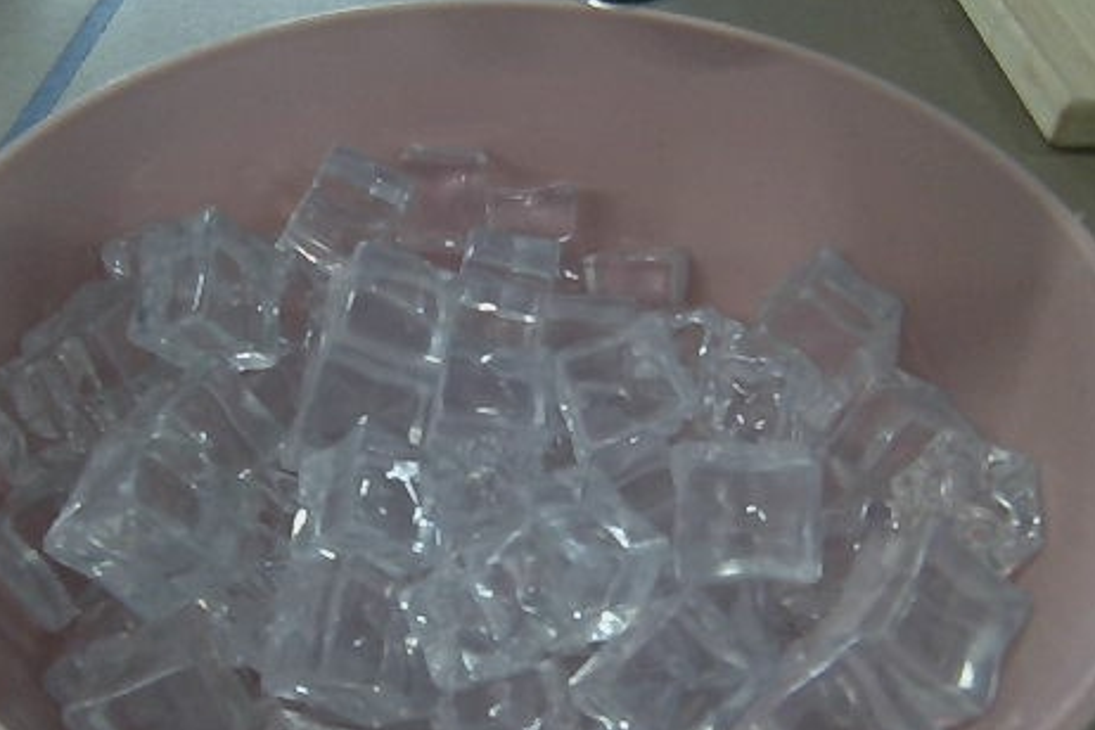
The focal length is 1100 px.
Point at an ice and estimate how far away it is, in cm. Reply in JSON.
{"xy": [745, 496], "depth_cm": 19.2}
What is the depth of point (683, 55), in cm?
23.4
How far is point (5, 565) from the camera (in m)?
0.180
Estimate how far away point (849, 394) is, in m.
0.213
